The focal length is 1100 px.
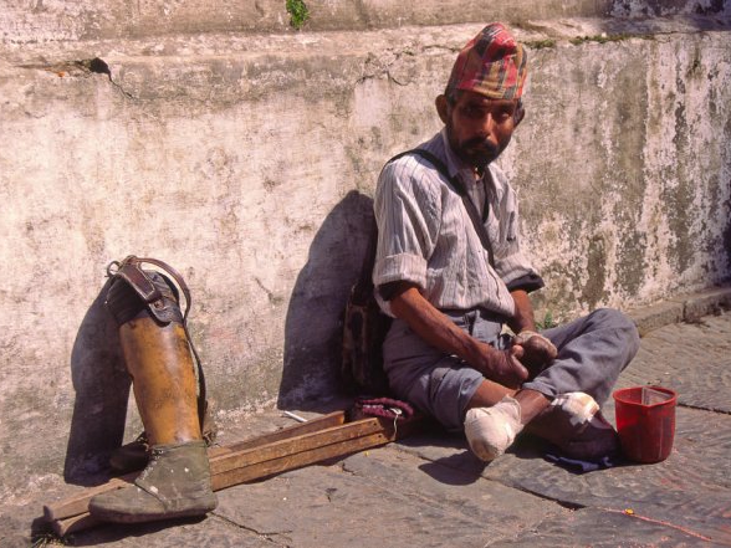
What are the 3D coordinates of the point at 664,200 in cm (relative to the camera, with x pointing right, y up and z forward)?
(146, 36, 536)

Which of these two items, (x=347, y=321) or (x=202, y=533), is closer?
(x=202, y=533)

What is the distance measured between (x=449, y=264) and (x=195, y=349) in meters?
0.92

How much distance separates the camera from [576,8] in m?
5.10

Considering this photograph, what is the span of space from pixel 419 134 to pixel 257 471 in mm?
1573

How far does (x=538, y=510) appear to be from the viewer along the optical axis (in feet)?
10.6

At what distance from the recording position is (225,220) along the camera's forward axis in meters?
3.78

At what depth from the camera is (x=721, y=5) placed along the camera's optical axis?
18.9ft

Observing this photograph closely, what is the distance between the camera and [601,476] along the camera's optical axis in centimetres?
346

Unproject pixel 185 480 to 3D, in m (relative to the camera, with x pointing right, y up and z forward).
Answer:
(-0.51, -0.59, 3.14)

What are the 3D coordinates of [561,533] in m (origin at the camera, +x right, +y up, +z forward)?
(0.55, -0.72, 3.06)

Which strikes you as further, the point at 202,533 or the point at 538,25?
the point at 538,25

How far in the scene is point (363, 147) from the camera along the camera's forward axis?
416 centimetres

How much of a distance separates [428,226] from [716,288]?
8.15 feet

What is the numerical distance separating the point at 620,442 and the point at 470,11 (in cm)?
203

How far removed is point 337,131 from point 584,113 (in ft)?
4.59

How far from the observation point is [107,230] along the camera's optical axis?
3.46 metres

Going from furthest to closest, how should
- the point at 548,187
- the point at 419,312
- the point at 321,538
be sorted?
1. the point at 548,187
2. the point at 419,312
3. the point at 321,538

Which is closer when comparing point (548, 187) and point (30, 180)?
point (30, 180)

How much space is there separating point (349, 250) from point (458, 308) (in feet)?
1.85

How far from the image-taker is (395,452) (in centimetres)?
372

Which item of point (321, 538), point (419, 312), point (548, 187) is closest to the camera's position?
point (321, 538)

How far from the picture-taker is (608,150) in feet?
16.6
